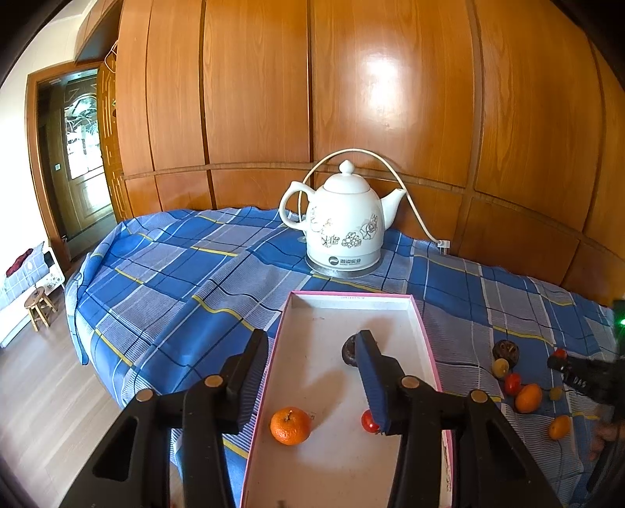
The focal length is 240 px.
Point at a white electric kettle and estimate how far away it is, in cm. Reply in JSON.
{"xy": [346, 221], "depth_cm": 38.6}
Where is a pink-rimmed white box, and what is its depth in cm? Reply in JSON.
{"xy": [343, 466], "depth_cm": 17.4}
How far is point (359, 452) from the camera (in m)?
0.186
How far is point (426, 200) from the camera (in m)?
0.494
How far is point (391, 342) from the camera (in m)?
0.304
